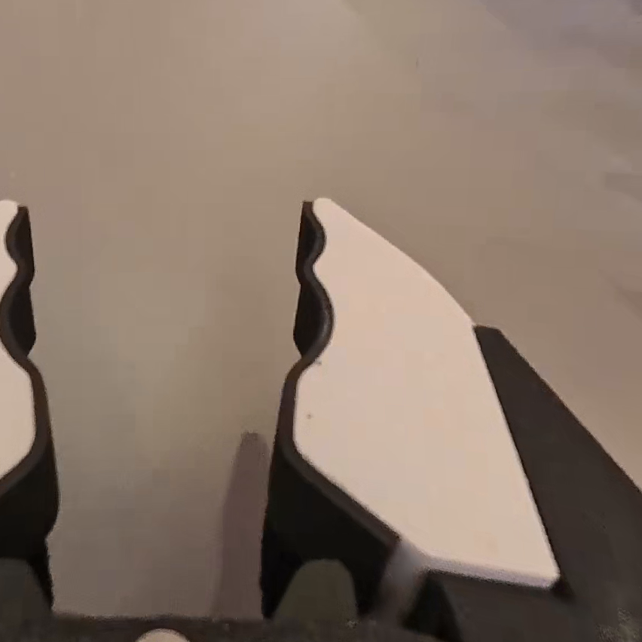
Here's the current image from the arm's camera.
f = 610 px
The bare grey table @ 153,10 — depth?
0.260 meters.
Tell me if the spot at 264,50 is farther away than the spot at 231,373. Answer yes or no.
Yes.
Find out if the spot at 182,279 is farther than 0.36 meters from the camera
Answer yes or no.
No.
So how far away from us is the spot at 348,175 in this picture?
0.244 meters.
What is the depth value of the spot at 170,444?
0.175 meters.
